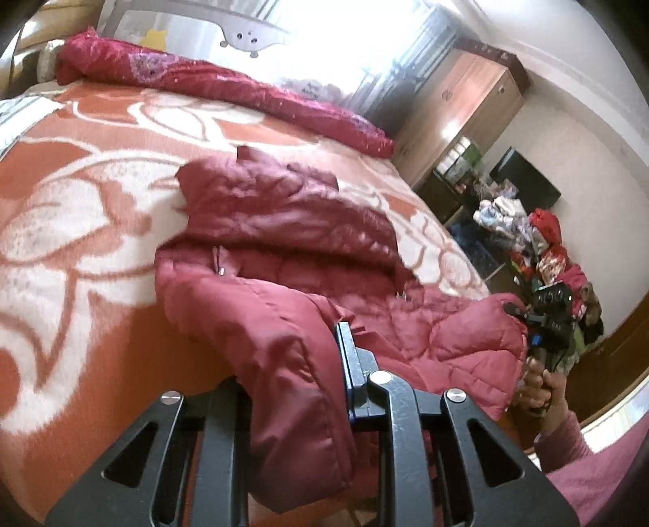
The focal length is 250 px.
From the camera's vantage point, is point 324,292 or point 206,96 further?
point 206,96

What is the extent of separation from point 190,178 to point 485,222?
1902mm

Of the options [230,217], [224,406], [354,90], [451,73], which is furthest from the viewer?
[451,73]

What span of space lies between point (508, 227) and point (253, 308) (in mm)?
1943

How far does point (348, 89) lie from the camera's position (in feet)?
4.732

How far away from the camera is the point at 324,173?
0.583m

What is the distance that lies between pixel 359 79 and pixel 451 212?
1329 mm

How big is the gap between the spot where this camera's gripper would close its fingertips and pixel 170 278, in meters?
0.158

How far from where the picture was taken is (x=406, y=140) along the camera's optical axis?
223.2cm

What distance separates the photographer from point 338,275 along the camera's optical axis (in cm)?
37.9

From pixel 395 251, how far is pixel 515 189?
7.007 feet

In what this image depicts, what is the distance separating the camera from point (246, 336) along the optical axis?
79 mm

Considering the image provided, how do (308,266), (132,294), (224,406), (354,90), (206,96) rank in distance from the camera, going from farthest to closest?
(354,90), (206,96), (308,266), (132,294), (224,406)

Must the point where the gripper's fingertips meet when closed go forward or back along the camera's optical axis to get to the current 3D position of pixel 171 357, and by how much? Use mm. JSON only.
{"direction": "forward", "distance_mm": 85}

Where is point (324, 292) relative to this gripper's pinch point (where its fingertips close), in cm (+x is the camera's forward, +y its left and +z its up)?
(20.7, -1.7, -0.2)

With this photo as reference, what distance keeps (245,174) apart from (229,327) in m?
0.329

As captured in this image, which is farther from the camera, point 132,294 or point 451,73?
point 451,73

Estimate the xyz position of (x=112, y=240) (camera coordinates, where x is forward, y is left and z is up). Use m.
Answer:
(0.260, 0.272, 0.035)

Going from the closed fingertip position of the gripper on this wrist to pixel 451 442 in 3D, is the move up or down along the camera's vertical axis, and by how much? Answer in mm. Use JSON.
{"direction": "down", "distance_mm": 17}

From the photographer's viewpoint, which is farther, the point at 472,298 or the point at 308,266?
the point at 472,298

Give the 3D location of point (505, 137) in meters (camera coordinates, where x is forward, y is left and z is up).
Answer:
(1.757, -2.006, 1.336)

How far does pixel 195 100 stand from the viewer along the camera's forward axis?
0.708 metres

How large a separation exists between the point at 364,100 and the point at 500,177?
155.3 centimetres

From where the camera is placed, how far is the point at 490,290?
1546 mm

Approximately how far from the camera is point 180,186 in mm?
363

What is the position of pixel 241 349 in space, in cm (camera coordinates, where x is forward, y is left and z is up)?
(7.8, 2.3, -2.8)

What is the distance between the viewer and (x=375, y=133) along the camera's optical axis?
1257 mm
